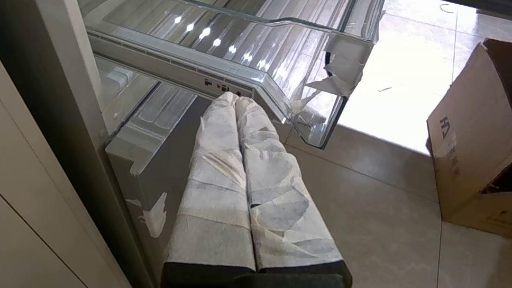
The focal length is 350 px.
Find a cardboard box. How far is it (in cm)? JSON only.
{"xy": [494, 91], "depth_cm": 97.9}
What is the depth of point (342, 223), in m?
1.08
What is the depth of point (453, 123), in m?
1.16
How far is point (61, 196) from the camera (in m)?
0.44
